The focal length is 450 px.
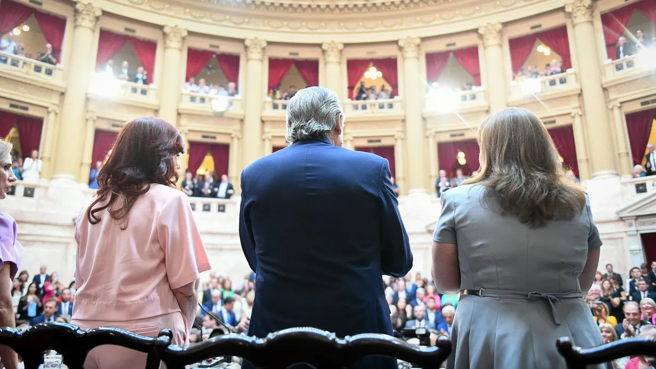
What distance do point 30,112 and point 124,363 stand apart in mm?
14624

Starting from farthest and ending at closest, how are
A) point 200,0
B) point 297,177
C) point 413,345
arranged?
point 200,0, point 297,177, point 413,345

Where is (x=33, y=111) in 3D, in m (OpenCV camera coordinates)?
(-8.84, -2.19, 13.46)

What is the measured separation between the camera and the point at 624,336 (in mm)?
5359

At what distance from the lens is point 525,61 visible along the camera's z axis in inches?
625

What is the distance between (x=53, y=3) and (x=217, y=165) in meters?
7.15

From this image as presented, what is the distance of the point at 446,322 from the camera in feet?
24.8

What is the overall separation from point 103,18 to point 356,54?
8.78 metres

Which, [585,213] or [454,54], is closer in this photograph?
[585,213]

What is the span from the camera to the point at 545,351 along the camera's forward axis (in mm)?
1594

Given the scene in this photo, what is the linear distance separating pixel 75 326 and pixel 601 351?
137 centimetres

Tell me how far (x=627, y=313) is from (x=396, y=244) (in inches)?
208

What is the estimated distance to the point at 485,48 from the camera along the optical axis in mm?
15648

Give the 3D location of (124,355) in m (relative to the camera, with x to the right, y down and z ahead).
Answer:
(-0.73, 0.62, 1.62)

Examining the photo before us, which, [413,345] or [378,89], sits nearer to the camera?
[413,345]

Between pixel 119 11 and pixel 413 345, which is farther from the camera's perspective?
pixel 119 11

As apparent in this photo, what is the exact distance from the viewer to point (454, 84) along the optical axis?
55.4ft

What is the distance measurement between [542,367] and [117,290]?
1.59 m

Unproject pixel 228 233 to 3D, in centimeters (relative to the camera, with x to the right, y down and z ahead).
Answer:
(-312, 152, 1405)

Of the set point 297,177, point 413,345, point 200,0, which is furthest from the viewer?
point 200,0

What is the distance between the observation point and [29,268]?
11.8m

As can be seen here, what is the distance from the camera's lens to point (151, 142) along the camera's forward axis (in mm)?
1949

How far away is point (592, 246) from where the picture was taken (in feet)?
6.10
